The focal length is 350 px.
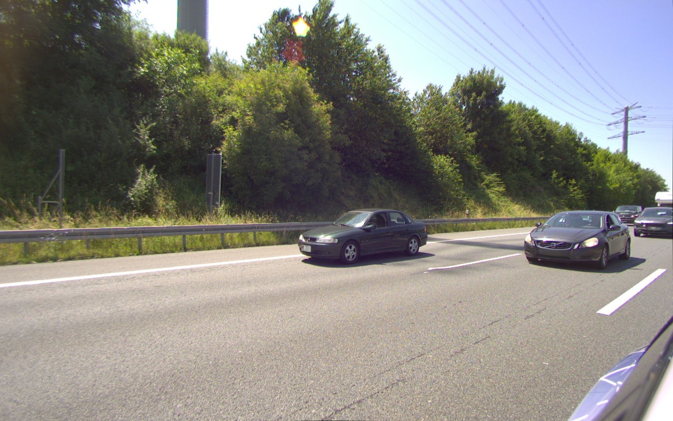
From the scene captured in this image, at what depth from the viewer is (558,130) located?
57.2 meters

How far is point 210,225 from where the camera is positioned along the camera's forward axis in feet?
40.0

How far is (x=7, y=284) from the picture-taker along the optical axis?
6.38 meters

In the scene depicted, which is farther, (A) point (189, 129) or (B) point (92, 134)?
(A) point (189, 129)

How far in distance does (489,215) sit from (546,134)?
34625 millimetres

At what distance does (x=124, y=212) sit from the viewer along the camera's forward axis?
13.4 meters

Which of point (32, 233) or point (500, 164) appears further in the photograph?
point (500, 164)

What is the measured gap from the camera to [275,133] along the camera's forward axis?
16.4 metres

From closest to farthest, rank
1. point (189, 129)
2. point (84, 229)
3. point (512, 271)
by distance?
point (512, 271), point (84, 229), point (189, 129)

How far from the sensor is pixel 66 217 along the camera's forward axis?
11900mm

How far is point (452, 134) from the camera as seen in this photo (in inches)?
1345

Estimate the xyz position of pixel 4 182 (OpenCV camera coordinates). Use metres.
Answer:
(-11.17, -0.77, 11.87)

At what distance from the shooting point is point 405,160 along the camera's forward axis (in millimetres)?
27634

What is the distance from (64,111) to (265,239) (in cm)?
1021

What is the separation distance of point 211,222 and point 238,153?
4984mm

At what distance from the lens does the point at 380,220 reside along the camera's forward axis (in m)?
10.4

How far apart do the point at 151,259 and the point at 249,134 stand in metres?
9.11

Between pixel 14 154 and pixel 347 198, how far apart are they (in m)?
16.8

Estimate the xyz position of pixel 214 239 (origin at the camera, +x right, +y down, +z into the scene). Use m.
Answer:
(-4.23, 1.15, 12.56)

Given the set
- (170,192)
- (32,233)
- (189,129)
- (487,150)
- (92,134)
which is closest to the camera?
(32,233)

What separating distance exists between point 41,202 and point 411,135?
23.9m

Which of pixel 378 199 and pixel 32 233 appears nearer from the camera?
pixel 32 233

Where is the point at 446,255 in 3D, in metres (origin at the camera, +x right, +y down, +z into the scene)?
(3.51, 1.45, 10.70)
